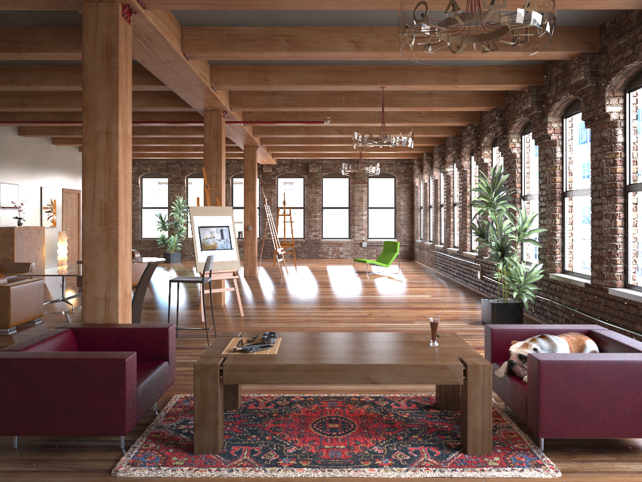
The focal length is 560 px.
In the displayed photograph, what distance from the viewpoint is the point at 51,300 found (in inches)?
371

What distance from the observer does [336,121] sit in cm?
1018

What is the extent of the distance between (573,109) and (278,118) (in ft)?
17.0

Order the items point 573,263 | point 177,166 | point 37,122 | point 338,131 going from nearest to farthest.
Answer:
point 573,263, point 37,122, point 338,131, point 177,166

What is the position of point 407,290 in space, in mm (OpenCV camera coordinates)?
(1672, 1442, 10696)

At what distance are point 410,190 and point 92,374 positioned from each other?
50.6 ft

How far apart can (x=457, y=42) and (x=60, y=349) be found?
326 centimetres

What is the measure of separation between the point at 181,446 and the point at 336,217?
14.9 meters

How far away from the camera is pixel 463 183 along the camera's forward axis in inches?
457

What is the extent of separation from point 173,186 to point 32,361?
49.9 ft

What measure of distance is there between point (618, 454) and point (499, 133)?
6.18 m

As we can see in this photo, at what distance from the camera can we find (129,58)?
454 centimetres

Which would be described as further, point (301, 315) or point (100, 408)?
point (301, 315)

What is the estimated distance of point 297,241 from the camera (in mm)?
17947

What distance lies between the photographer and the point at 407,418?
3.83 metres

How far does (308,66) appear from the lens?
7246mm

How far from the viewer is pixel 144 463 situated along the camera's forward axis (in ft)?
10.3

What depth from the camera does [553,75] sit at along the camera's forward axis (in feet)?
22.6

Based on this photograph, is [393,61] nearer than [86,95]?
No

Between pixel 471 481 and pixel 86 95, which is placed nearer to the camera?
pixel 471 481

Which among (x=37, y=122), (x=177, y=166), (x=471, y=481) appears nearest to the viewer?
(x=471, y=481)

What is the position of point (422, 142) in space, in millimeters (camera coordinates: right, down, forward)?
(2405, -1725, 13108)

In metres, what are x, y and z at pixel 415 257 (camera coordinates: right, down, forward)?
(2.98, 1.33, 17.43)
